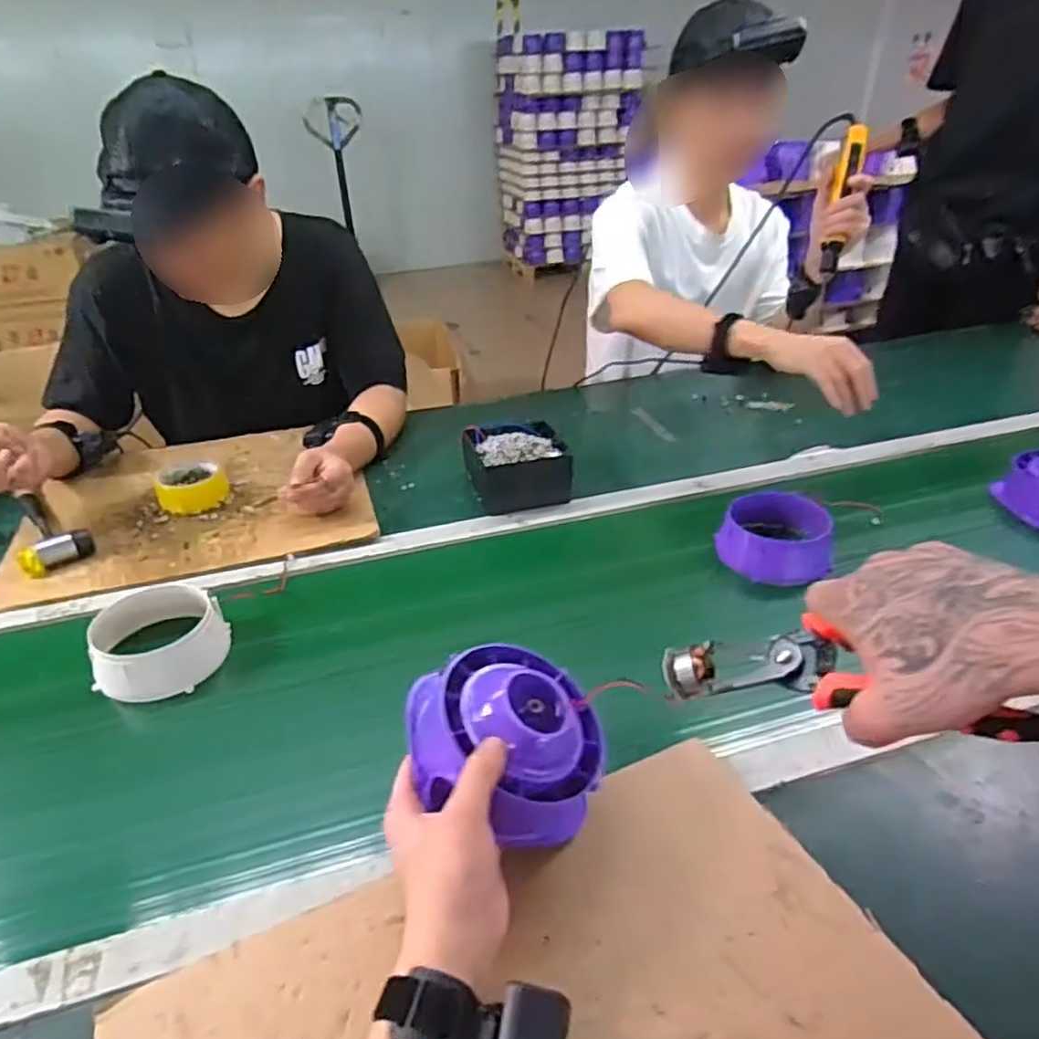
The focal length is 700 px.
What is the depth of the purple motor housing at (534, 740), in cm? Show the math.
Edge pixels: (505, 644), (505, 848)
Physical span: about 14.7 cm
Span in the image = 848 - 644 = 204 px
Distance = focal length * physical span / span in the image = 700 * 14.7 / 204 = 50.4 cm
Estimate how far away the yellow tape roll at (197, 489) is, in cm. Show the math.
Edge pixels: (154, 489), (230, 489)
Physical span: about 10.8 cm
Span in the image = 230 - 154 = 76 px
Distance = focal length * physical span / span in the image = 700 * 10.8 / 76 = 99.5 cm
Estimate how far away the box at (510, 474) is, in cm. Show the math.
Edge pixels: (465, 468), (573, 468)
Physical span: about 14.7 cm
Span in the image = 573 - 465 = 108 px
Distance = focal length * physical span / span in the image = 700 * 14.7 / 108 = 95.3 cm
